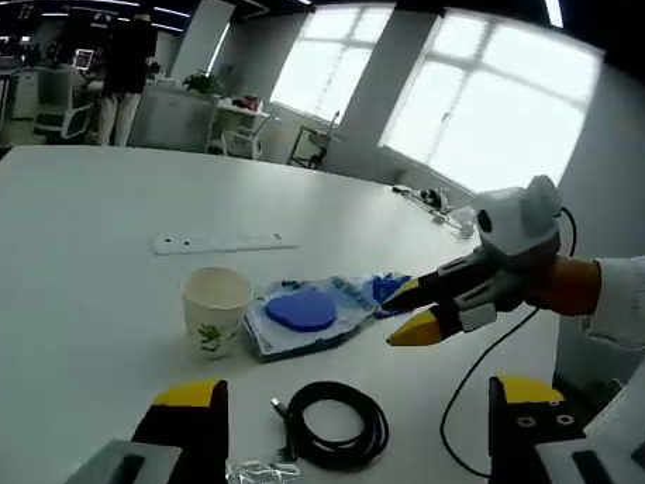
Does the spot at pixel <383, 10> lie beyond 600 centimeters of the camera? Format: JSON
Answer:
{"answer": false}
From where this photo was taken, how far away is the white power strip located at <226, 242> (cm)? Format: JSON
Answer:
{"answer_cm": 51.2}
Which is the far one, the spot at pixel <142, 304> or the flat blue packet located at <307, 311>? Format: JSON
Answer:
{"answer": "flat blue packet located at <307, 311>"}
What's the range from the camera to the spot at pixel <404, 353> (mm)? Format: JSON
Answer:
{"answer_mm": 408}
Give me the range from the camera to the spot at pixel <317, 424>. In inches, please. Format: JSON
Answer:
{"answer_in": 10.2}
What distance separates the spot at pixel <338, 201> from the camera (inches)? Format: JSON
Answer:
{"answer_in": 39.3}
